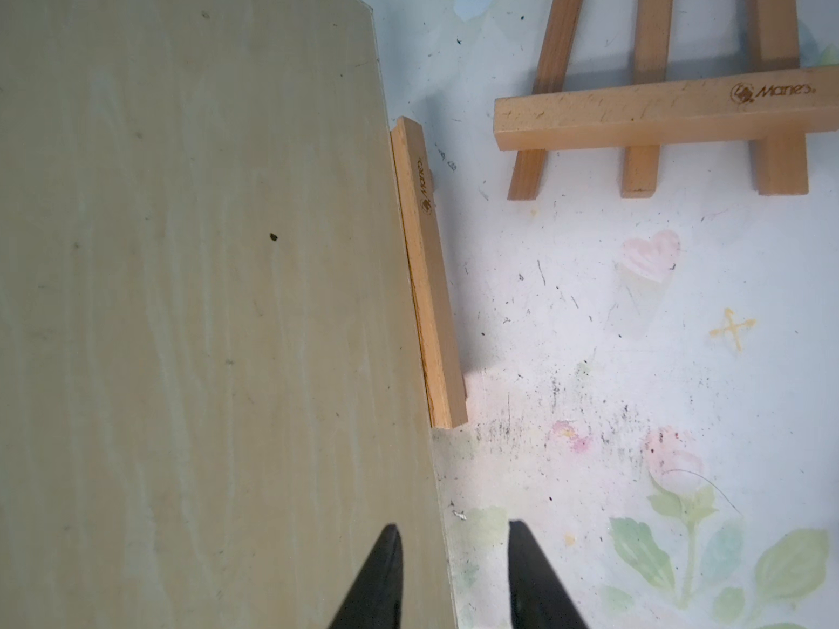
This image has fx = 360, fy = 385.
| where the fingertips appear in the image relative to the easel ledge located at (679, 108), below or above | below |
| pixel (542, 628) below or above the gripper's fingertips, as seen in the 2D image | below |
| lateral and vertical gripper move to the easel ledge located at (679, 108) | 5.3 inches to the right, then 4.0 inches up |
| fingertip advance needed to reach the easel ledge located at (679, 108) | 7.1 inches |
